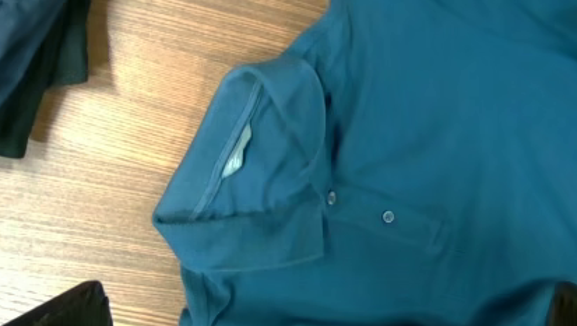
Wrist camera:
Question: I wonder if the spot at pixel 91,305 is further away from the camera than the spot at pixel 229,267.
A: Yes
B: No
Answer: B

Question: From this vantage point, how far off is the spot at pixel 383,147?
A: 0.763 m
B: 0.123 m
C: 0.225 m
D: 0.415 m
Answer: D

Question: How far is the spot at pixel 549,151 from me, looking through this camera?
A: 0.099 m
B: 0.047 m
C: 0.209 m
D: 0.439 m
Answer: D

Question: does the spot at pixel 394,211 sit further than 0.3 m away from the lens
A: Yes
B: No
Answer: A

